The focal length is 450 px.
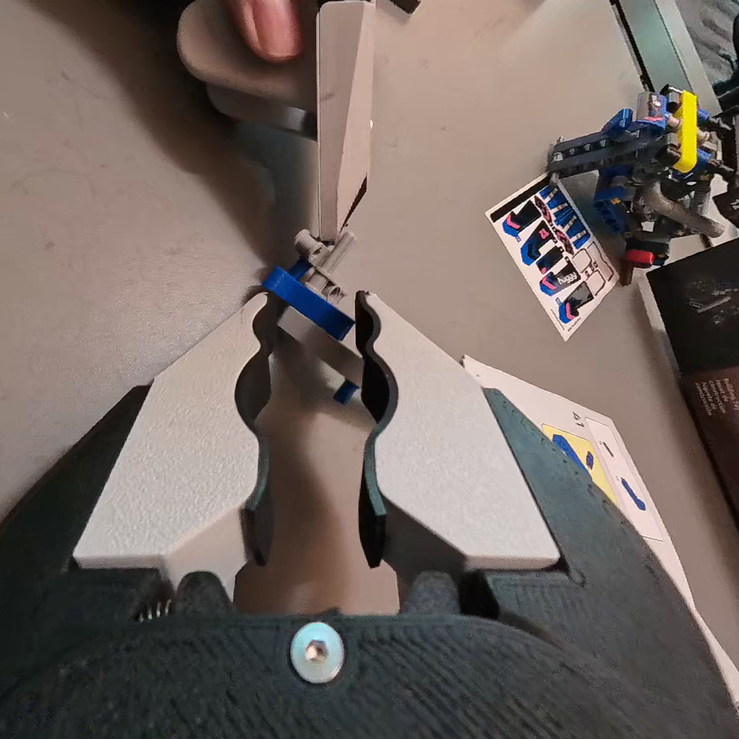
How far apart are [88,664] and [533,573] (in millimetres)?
56

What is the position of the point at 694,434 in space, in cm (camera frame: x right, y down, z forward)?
(18.9, 3.6, 30.1)

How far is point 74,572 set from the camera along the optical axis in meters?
0.059

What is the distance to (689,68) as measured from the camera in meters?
0.495

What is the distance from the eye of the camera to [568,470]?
0.082 m

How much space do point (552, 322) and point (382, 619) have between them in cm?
22.0

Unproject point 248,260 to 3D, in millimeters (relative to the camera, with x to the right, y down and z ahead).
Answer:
(-44, -39, 153)

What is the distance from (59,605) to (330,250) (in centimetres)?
12.1

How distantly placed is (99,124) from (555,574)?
16.9 centimetres

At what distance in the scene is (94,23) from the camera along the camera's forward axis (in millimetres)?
137

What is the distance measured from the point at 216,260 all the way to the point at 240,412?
0.262ft

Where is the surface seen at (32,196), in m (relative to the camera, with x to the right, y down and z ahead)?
(-0.098, -0.051, 0.117)

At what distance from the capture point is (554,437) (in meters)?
0.210

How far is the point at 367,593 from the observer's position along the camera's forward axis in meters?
0.153

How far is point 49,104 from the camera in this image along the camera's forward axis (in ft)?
0.407

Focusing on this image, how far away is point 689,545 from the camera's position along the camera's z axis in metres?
0.267

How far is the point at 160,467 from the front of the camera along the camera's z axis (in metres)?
0.073

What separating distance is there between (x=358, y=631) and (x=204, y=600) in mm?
20
